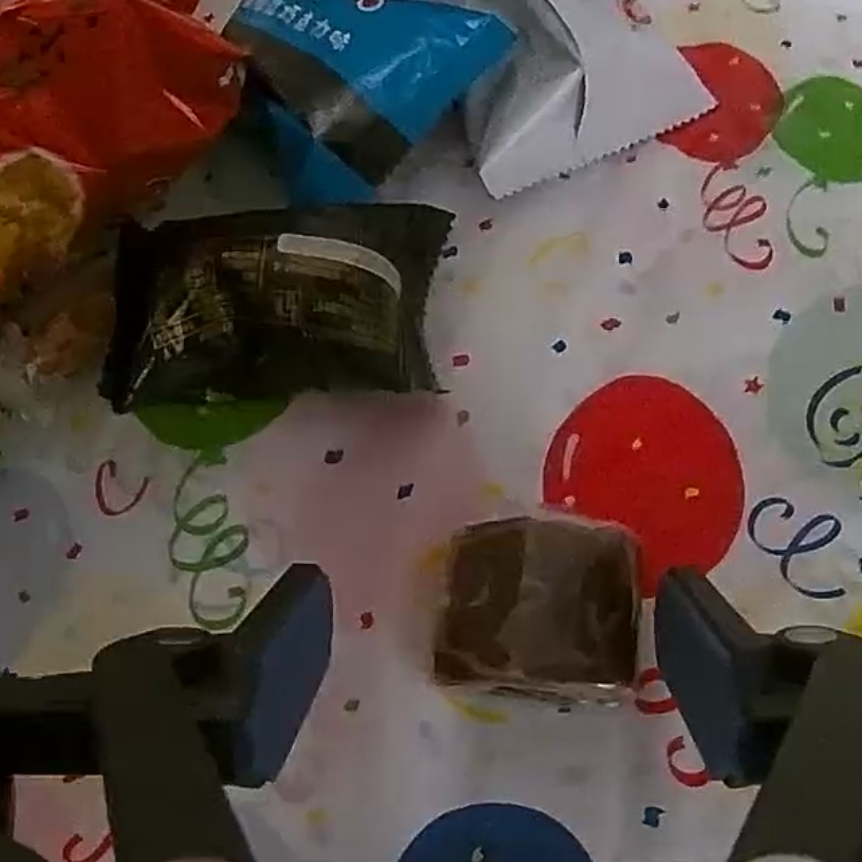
### Would the black snack packet at column 253, row 304 make it through a 2cm-wide passage? Answer yes or no.
no

### depth from camera for the black snack packet at column 253, row 304
Reply in plain English.
The distance from the camera to the black snack packet at column 253, row 304 comes out to 19.1cm.

### The black snack packet at column 253, row 304, length end to end? Reply in plain English.
The longest side of the black snack packet at column 253, row 304 is approximately 6.5cm.

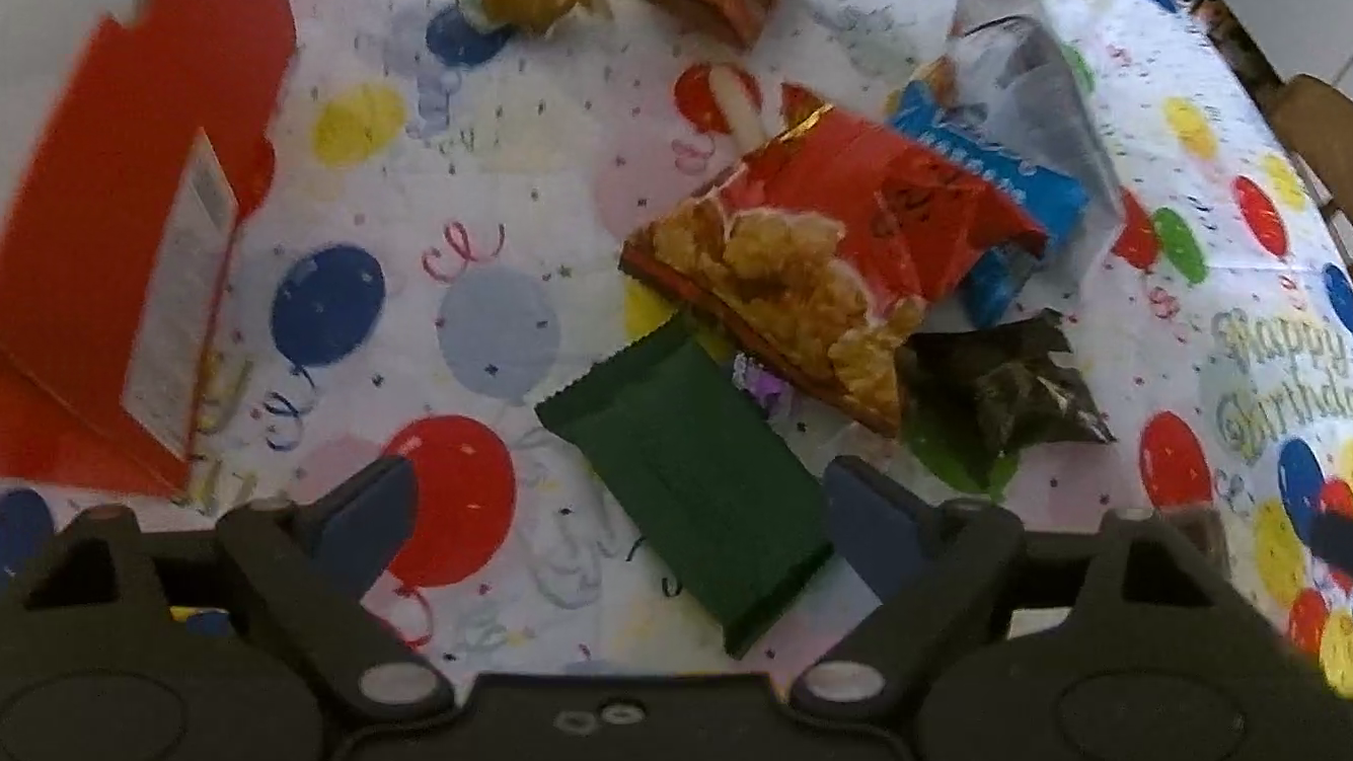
### Would the green packet make it through a 10cm-wide passage? Answer yes or no.
yes

### depth from camera for the orange-red chip bag at column 823, row 246
Reply in plain English.
The distance from the camera to the orange-red chip bag at column 823, row 246 comes out to 18.5cm.

### The green packet, length end to end? Reply in plain English.
The longest side of the green packet is approximately 8.3cm.

